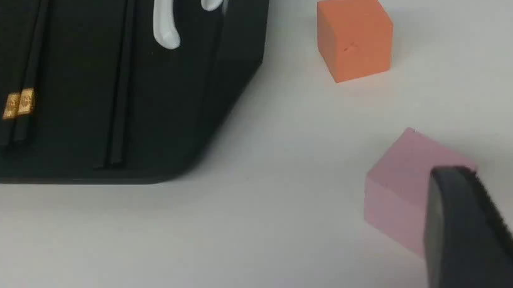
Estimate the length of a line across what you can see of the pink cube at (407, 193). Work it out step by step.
Physical size ≈ 4.8 cm
Edges: (383, 233), (439, 143)
Apparent size = √((439 − 383)² + (233 − 143)²) = 106 px
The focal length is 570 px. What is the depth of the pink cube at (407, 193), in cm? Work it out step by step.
Depth = focal length × physical size ÷ apparent size = 570 × 4.8 ÷ 106 = 25.8 cm
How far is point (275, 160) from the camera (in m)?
0.298
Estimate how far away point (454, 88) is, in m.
0.322
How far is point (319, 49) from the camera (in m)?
0.361
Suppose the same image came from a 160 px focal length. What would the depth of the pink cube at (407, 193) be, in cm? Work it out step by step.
Depth = focal length × physical size ÷ apparent size = 160 × 4.8 ÷ 106 = 7.2 cm
